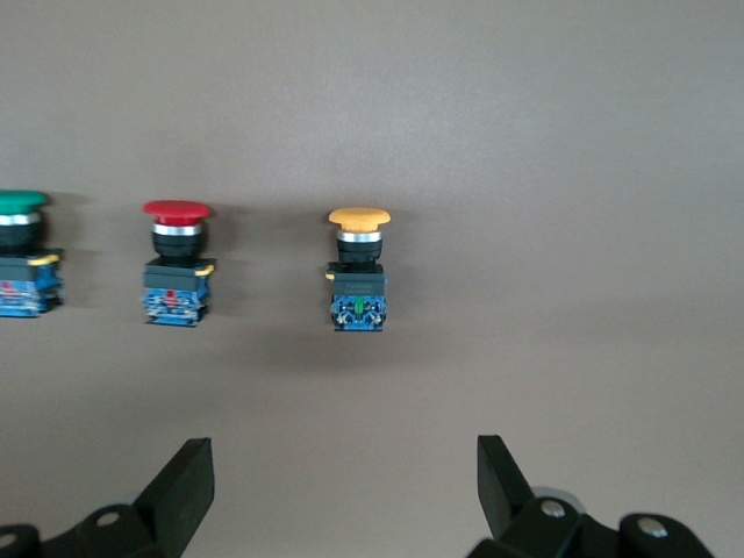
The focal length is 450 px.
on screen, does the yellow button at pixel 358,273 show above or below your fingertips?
above
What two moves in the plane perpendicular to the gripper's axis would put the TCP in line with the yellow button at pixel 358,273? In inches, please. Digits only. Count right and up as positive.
(0.1, 1.9)
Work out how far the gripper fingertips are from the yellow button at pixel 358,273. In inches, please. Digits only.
5.6
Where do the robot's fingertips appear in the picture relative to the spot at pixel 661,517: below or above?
above
